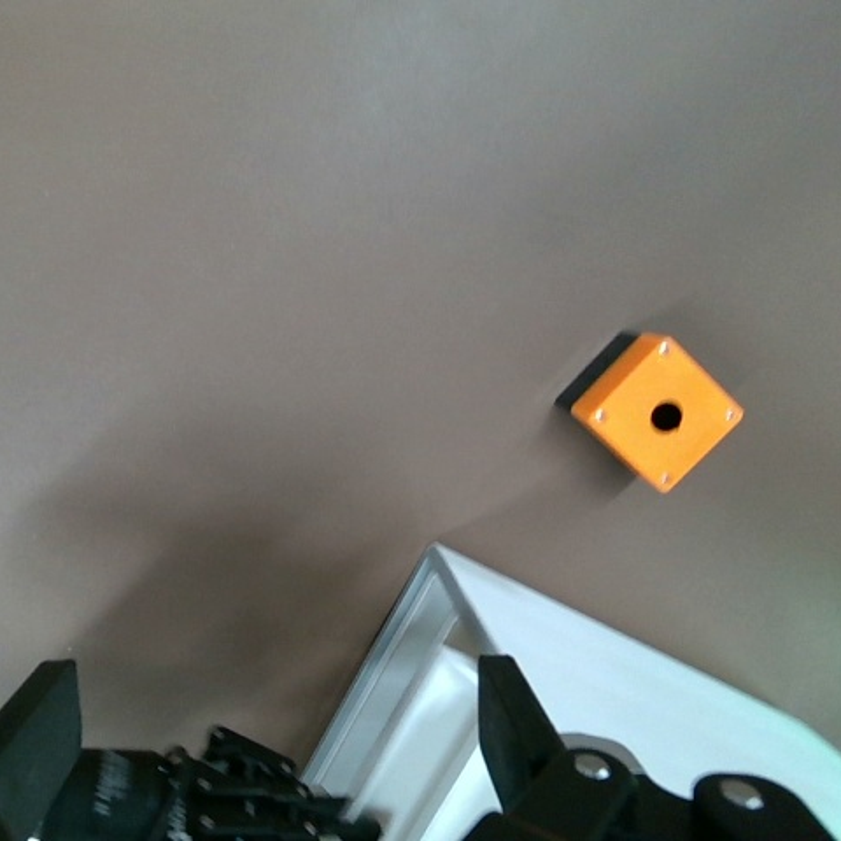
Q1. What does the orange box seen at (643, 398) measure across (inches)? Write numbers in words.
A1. Four inches.

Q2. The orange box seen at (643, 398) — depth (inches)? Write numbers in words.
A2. Seventeen inches.

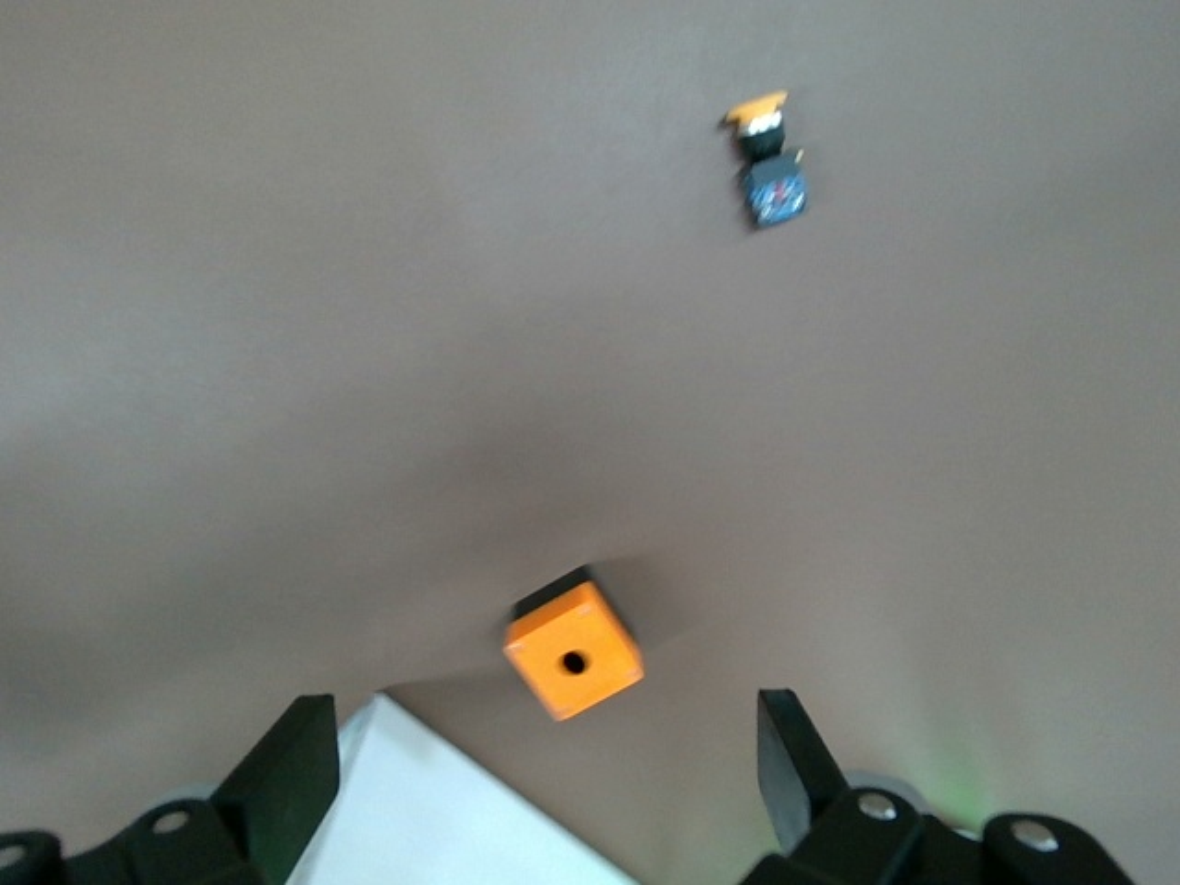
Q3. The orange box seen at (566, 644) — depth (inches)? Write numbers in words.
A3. Twenty-one inches.

